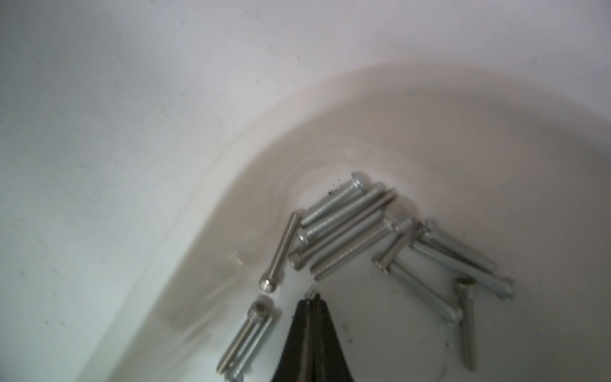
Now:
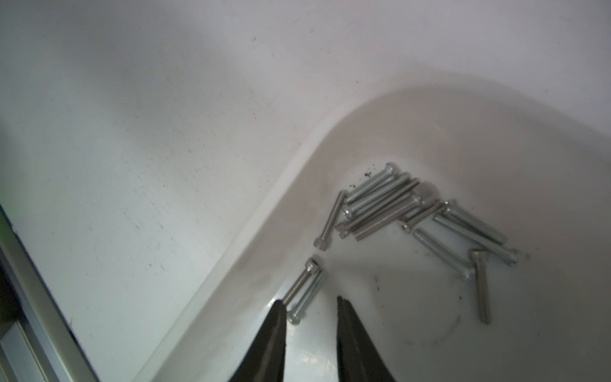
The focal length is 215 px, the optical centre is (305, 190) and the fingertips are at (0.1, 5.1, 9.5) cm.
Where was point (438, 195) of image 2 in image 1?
[416, 212]
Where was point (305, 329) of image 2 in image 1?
out of view
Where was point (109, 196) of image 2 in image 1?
out of view
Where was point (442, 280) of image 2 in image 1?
[424, 325]
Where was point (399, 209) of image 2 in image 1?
[368, 236]
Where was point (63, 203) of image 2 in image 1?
out of view
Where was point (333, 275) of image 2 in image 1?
[285, 319]
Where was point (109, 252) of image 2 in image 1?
out of view
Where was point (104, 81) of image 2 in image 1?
out of view
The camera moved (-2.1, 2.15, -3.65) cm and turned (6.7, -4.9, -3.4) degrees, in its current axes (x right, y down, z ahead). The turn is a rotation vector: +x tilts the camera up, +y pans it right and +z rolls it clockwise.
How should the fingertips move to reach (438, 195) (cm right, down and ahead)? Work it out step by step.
Match in image 1: (416, 212)
Lens distortion: small
With the camera's turn undone = (416, 212) rotated by (-6.7, 4.9, 3.4) degrees = (441, 247)
Disparity in y = 247 - 195 = 52 px
Pixels from centre = 247 - 190 = 57 px
Depth = (focal length * move down - pixels from centre * move ahead) / disparity = (215 * 2.15 - 57 * (-3.65)) / 52 = (462.25 - (-208.05)) / 52 = 670.3 / 52 = 12.9 cm
Right of the camera = (x - centre x) * depth / focal length = (438 - 305) * 12.9 / 215 = 8.0 cm
Down from the camera = (y - centre y) * depth / focal length = (195 - 190) * 12.9 / 215 = 0.3 cm
From the fingertips = (right, down, depth) - fingertips = (8.0, 0.3, 12.9) - (0.1, 5.1, 9.5) = (7.9, -4.8, 3.4) cm
Is that point where the fingertips would close? no
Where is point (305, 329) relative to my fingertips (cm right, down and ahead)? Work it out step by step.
Match in image 1: out of view, so can't triangulate
Depth by eye: about 12.8 cm
Right of the camera: about 0.0 cm
Down from the camera: about 7.8 cm
From the fingertips = (right, down, depth) - fingertips = (0.0, 7.8, 12.8) - (0.1, 5.1, 9.5) = (-0.1, 2.7, 3.3) cm
Is that point where the fingertips would close? no
